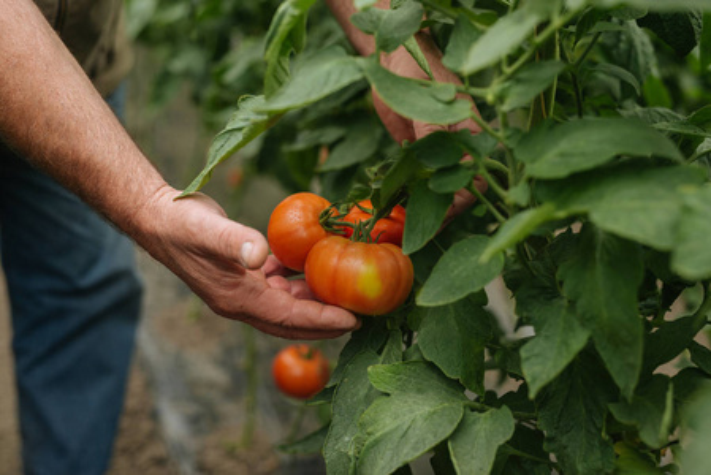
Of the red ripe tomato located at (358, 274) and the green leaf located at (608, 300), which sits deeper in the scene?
Probably the red ripe tomato.

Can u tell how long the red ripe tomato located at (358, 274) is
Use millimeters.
It's 85 mm long.

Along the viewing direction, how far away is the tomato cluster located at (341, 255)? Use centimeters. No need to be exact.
It's about 87 cm away.

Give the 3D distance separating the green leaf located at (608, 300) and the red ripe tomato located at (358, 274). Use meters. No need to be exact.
They're about 0.23 m apart.

